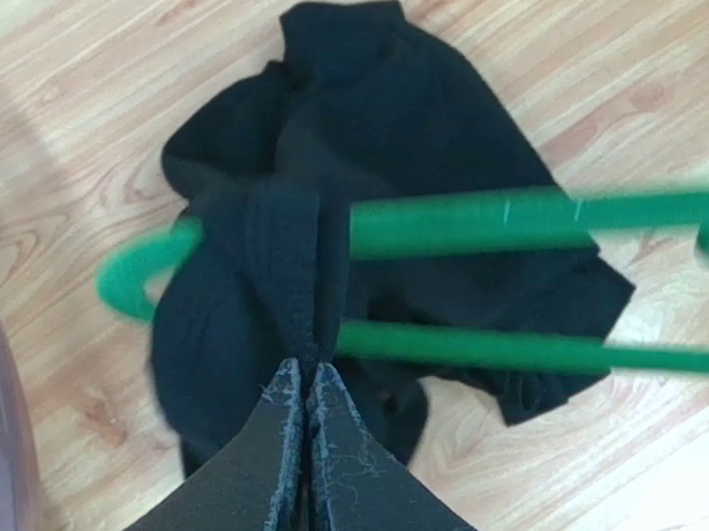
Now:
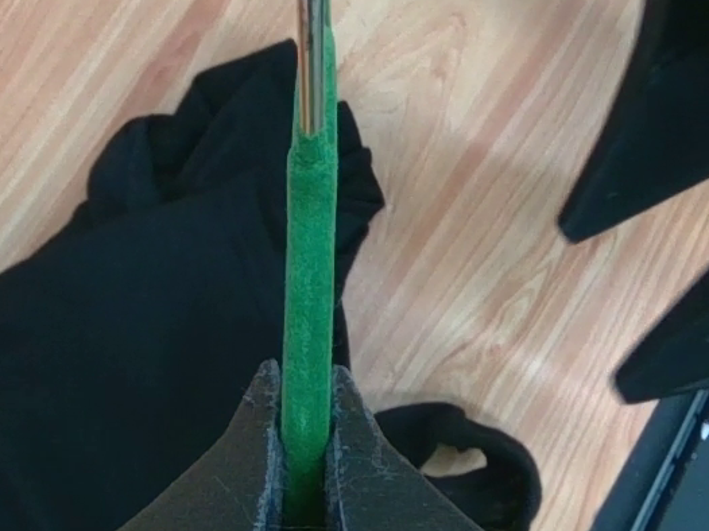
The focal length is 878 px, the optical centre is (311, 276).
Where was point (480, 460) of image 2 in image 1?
out of view
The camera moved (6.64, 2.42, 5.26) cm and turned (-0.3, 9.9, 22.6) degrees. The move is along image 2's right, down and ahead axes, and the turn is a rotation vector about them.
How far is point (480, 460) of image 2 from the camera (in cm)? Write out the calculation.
In image 1: out of view, so can't triangulate
Estimated depth: about 37.0 cm
